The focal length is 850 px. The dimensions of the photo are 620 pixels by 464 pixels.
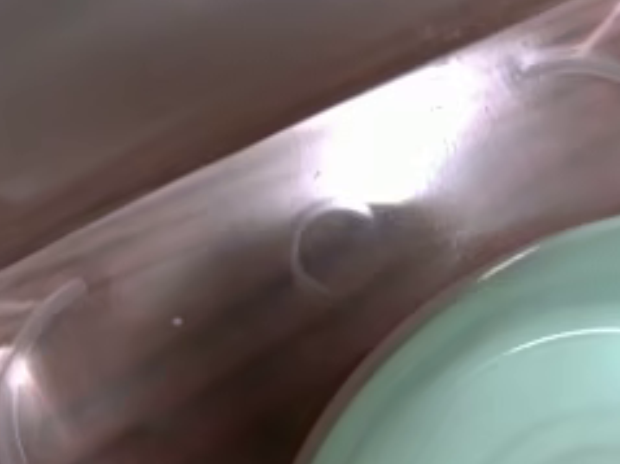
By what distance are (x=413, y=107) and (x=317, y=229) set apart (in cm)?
3.0

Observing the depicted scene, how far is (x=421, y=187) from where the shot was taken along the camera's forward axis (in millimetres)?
163

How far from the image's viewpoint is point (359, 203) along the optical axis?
16.3 centimetres

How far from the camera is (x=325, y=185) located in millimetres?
163

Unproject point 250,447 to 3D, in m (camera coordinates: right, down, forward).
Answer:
(-0.011, 0.041, 0.160)

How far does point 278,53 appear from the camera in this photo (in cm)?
16.6

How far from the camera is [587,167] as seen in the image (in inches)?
6.38

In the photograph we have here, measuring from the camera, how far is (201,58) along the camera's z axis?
0.17 m

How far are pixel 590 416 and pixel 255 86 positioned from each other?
0.290ft

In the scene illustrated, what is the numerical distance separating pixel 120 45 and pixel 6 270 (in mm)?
48

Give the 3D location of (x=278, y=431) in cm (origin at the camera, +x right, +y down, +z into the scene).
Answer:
(-0.6, 3.8, 16.0)

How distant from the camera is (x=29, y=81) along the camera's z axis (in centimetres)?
16.6

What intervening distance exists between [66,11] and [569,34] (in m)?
0.10

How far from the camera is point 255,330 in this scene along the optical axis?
6.36 inches

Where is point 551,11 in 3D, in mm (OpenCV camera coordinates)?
(48, -43, 165)

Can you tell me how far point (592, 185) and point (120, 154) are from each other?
0.09 m

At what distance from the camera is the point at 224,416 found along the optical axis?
0.527 ft

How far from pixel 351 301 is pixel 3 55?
0.08m
